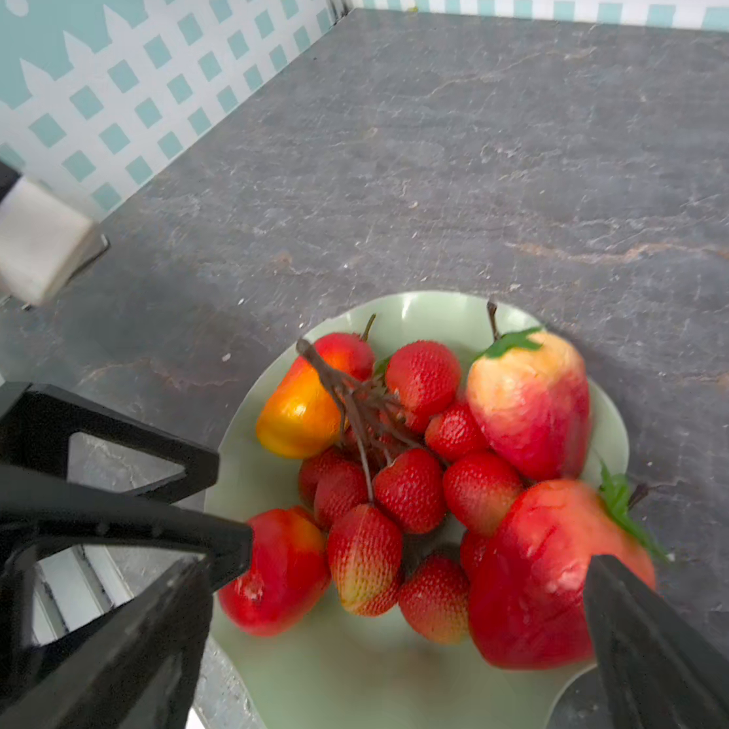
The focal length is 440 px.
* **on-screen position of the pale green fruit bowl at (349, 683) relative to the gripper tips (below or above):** Below
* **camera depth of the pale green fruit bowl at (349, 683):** 20.3 cm
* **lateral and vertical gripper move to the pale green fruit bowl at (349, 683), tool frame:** Left: 2.0 cm, down: 13.8 cm
